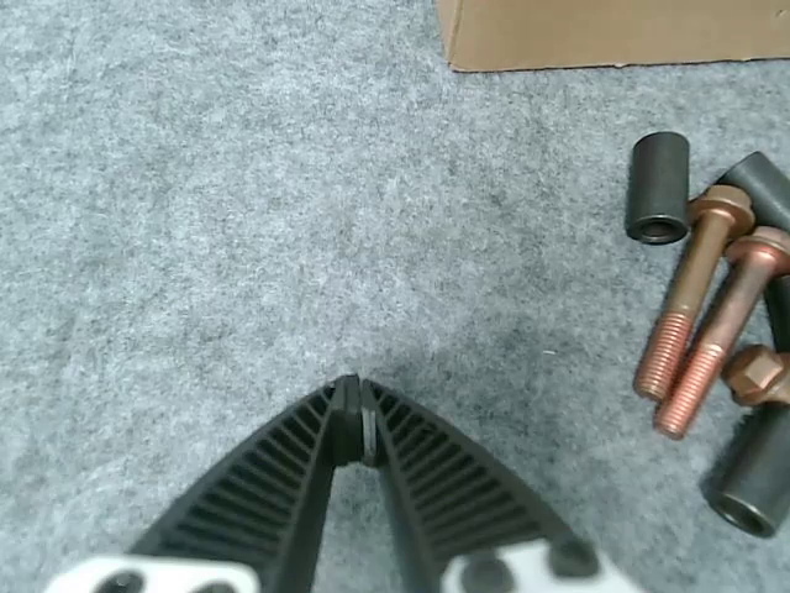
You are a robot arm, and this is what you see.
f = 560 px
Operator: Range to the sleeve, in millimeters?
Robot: 181 mm
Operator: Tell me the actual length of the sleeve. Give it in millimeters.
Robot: 37 mm
